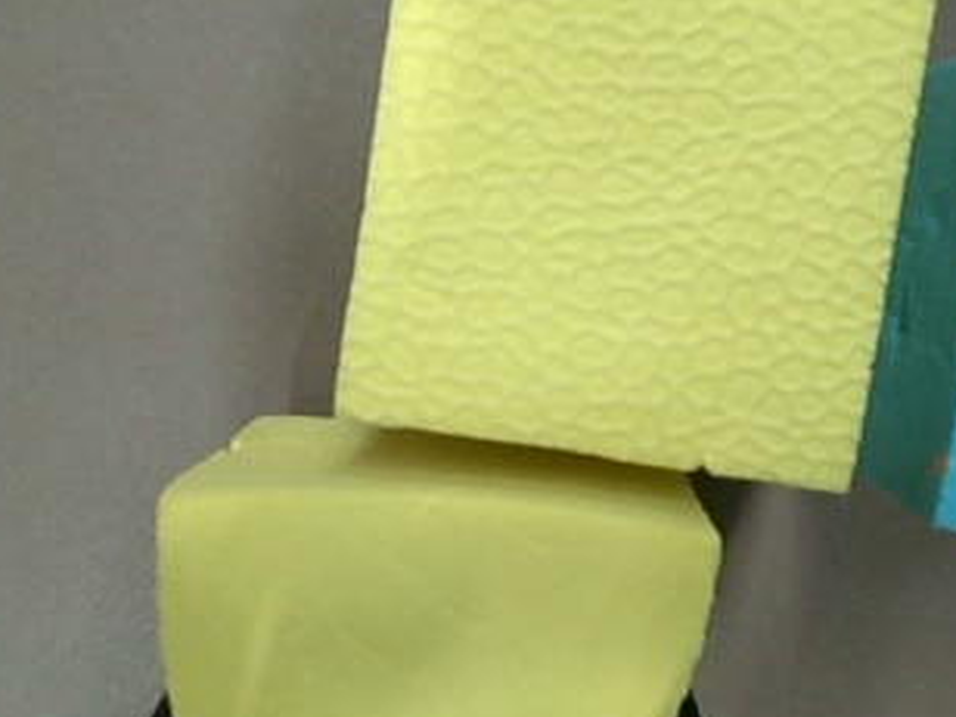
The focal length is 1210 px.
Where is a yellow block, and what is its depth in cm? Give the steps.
Location: (436, 637)
Endpoints: (175, 715), (671, 715)
Size in pixels = 671 - 175 = 496 px
True size ≈ 5.3 cm
Distance from the camera = focal length × true size / size in pixels = 1210 × 5.3 / 496 = 12.9 cm
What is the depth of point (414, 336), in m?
0.132
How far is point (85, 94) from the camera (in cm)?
19.2
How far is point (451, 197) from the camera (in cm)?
13.1
